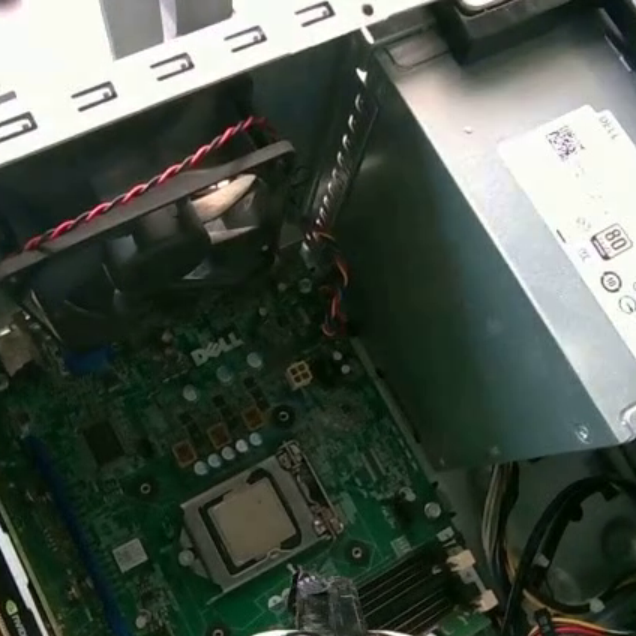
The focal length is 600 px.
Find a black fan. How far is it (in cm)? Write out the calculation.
Position in the image: (200, 233)
Opposite edges: (37, 314), (287, 190)
Apparent size = sqrt((287 - 37)**2 + (314 - 190)**2) = 279 px
Real size ~ 9.6 cm
Depth = focal length * real size / apparent size = 600 * 9.6 / 279 = 20.6 cm
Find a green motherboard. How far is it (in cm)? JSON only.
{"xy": [224, 453], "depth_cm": 28.3}
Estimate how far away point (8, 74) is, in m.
0.330
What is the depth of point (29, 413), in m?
0.285
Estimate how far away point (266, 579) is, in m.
0.279
